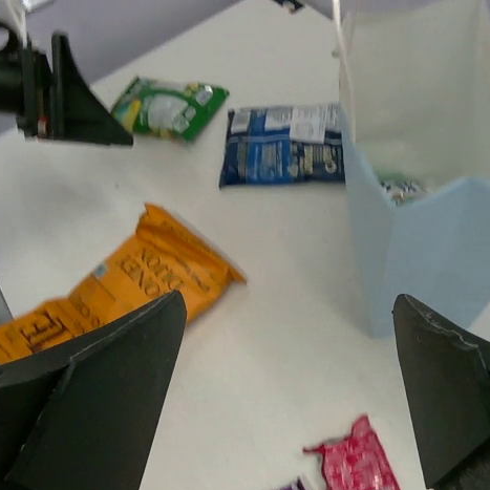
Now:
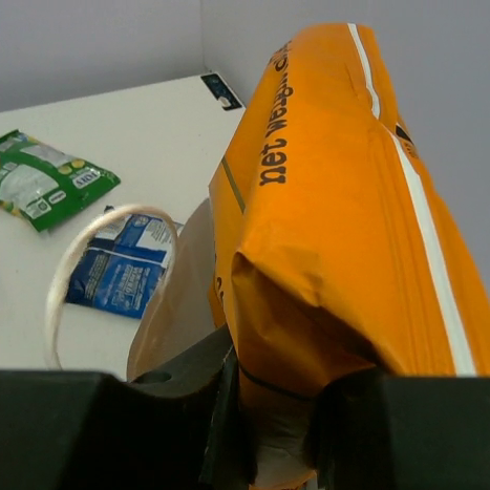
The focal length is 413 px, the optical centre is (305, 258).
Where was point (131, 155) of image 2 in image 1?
[230, 72]
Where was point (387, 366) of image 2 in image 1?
on the gripper
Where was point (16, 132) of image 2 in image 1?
[138, 79]
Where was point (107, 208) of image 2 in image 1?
[229, 113]
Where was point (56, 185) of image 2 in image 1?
[186, 104]
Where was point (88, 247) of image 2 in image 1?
[229, 140]
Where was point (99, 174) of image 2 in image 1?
[212, 92]
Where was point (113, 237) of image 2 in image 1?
[245, 128]
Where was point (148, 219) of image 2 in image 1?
[265, 110]
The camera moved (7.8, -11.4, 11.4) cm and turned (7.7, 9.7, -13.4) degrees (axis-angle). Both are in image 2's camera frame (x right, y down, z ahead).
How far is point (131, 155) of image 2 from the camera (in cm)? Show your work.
Match in image 1: (230, 72)
Lens distortion: small
Without the rotation = (230, 72) rotated by (-7.7, -9.7, 13.4) degrees = (200, 110)
Parallax in x = 200 - 131 = 69 px
Pixels from centre = 200 - 305 = -105 px
Depth = (focal length * move right - pixels from centre * move ahead) / parallax = (413 * 7.8 - (-105) * 11.4) / 69 = (3221.4 - (-1197)) / 69 = 4418.4 / 69 = 64.0 cm
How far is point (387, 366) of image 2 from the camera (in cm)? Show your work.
Match in image 1: it moves with the camera, so can't triangulate
Depth ≈ 6.7 cm
